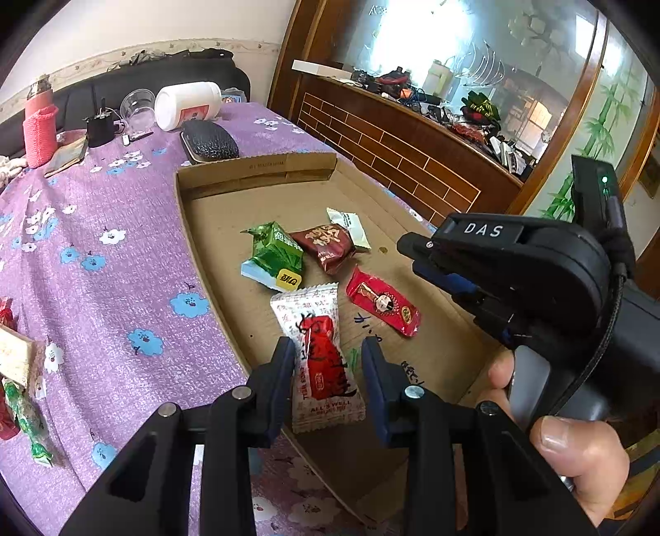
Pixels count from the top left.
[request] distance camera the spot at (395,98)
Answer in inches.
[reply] around 30.3 inches
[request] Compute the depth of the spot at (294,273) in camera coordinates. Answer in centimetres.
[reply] around 17.7 centimetres
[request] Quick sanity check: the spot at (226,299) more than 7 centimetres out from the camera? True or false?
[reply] true
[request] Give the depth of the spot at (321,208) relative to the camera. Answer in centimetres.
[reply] around 27.4 centimetres
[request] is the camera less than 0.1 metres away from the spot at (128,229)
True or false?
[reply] false
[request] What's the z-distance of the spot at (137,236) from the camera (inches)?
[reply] around 7.0 inches
